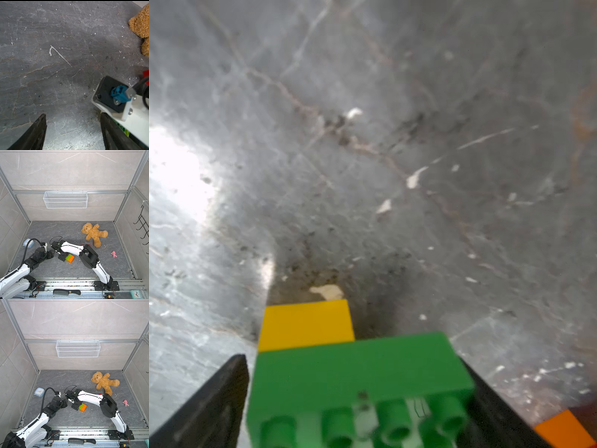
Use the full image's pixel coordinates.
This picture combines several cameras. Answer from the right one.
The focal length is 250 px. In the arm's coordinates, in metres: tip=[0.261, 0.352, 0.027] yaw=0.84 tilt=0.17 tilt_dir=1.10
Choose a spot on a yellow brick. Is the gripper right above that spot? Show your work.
Yellow brick: pixel (307, 326)
Going straight down, the gripper lands at: (346, 333)
Offset right in the picture ≈ -0.015 m
Offset up in the picture ≈ 0.023 m
Picture right, in the arm's axes = (cos(yaw), sin(yaw)) = (cos(0.84), sin(0.84)) = (0.667, 0.745)
Picture up, in the arm's axes = (-sin(yaw), cos(yaw)) = (-0.745, 0.667)
Move = offset right * picture right + offset up * picture up = -0.015 * (0.667, 0.745) + 0.023 * (-0.745, 0.667) = (-0.027, 0.004) m
New position = tip + move = (0.261, 0.352) + (-0.027, 0.004) = (0.234, 0.356) m
Distance to move = sqrt((-0.027)^2 + 0.004^2) = 0.027 m
Lined up (within 0.02 m)? 0.027 >= 0.02, so no
